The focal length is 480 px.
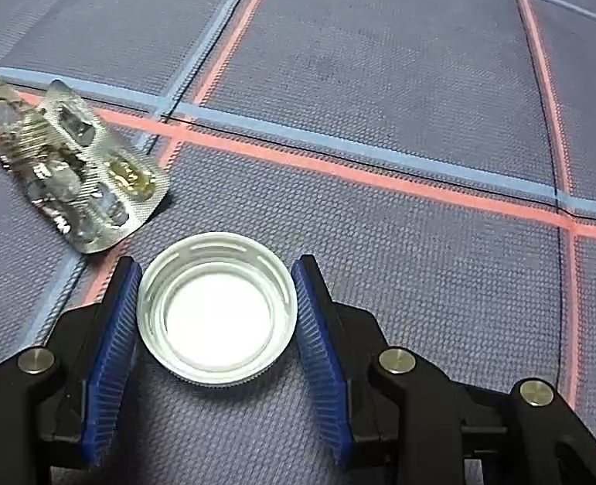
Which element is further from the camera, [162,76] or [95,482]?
[162,76]

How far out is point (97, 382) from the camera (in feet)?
0.25

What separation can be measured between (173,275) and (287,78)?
0.10 metres

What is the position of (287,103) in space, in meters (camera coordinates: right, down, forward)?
(-0.003, -0.052, 0.172)

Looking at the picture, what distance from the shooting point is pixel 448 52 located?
0.646 feet

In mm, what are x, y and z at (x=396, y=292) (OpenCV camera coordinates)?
(29, 15, 139)

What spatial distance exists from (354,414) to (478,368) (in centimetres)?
6.8

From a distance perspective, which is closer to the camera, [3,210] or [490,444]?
[490,444]

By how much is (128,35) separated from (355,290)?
147mm

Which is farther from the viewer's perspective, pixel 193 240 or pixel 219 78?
pixel 219 78

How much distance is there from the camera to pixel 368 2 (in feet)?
0.69

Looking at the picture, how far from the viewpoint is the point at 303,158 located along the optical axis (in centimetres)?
16.0

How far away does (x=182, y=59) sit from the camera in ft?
0.59

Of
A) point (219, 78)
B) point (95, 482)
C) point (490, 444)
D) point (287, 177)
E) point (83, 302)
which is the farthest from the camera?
point (219, 78)

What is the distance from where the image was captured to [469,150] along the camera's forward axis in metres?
0.17

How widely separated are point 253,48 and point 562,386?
17.3cm

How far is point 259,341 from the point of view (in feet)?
0.39

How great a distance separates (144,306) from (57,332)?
0.03m

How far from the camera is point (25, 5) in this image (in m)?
0.20

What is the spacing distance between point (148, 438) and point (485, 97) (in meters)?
0.18

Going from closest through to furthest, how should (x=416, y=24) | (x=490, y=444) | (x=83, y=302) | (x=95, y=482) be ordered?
(x=490, y=444) < (x=95, y=482) < (x=83, y=302) < (x=416, y=24)

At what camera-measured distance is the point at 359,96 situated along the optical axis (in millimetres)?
177

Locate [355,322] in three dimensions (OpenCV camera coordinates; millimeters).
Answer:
(12, 17, 98)
